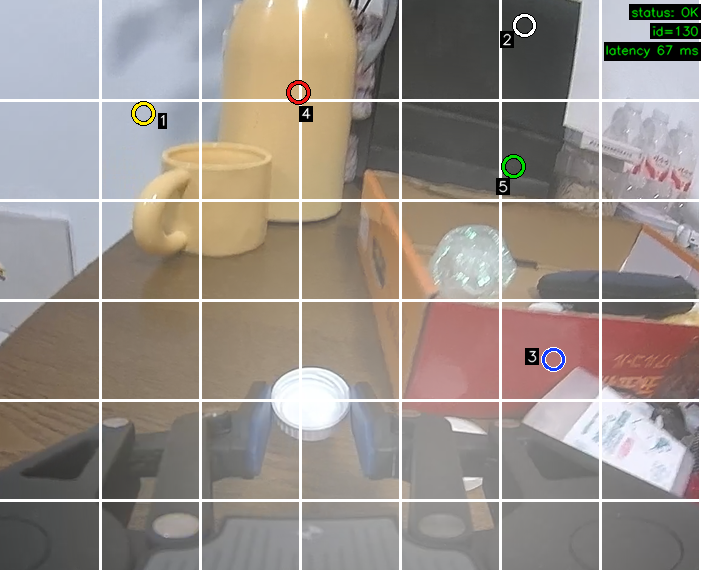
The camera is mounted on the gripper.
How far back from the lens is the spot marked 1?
It's 0.663 m away.

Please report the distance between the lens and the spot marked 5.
Roughly 0.564 m.

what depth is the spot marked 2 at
Around 0.484 m.

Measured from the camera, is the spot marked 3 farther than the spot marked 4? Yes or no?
no

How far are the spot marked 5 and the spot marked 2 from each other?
They're about 0.193 m apart.

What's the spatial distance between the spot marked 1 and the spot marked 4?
They're about 0.418 m apart.

